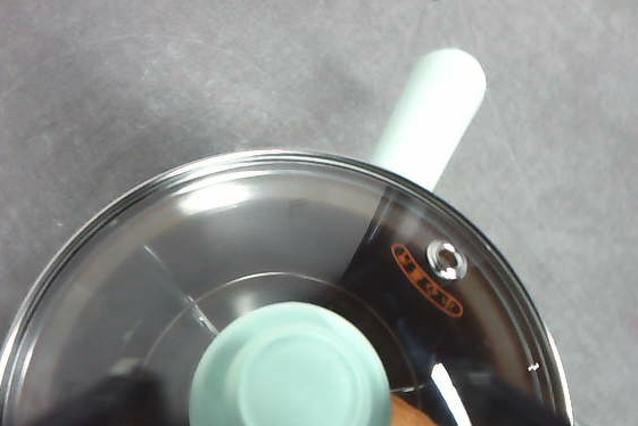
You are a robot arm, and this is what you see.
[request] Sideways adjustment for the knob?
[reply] left 0.1 in
